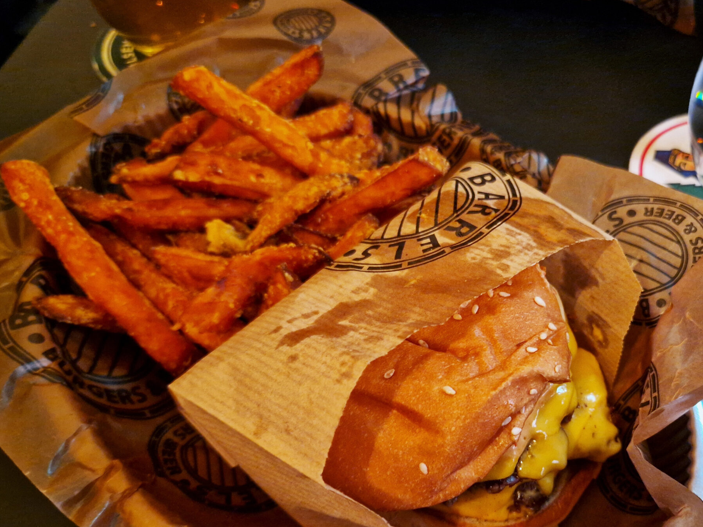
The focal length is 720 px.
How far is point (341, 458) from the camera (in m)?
0.235
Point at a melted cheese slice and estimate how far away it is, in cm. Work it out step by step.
Pixel: (552, 440)
Opposite edges: (479, 518), (604, 378)
Size in the image = sqrt((604 - 479)**2 + (518 - 378)**2) = 188 px
Real size ~ 6.7 cm
Depth = focal length * real size / size in the image = 720 * 6.7 / 188 = 25.7 cm
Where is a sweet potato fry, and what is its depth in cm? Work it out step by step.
Pixel: (95, 266)
Opposite edges: (5, 164), (183, 369)
Size in the image = sqrt((183 - 5)**2 + (369 - 164)**2) = 271 px
Real size ~ 10.5 cm
Depth = focal length * real size / size in the image = 720 * 10.5 / 271 = 27.9 cm
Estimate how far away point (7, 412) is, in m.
0.259
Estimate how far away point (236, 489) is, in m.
0.277
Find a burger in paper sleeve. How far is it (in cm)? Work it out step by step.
Pixel: (477, 424)
Opposite edges: (365, 504), (584, 350)
Size in the image = sqrt((584 - 365)**2 + (504 - 350)**2) = 268 px
Real size ~ 8.9 cm
Depth = focal length * real size / size in the image = 720 * 8.9 / 268 = 23.9 cm
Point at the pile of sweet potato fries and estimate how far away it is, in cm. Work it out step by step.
Pixel: (220, 211)
Opposite edges: (37, 302), (431, 148)
Size in the image = sqrt((431 - 37)**2 + (302 - 148)**2) = 423 px
Real size ~ 17.4 cm
Depth = focal length * real size / size in the image = 720 * 17.4 / 423 = 29.6 cm
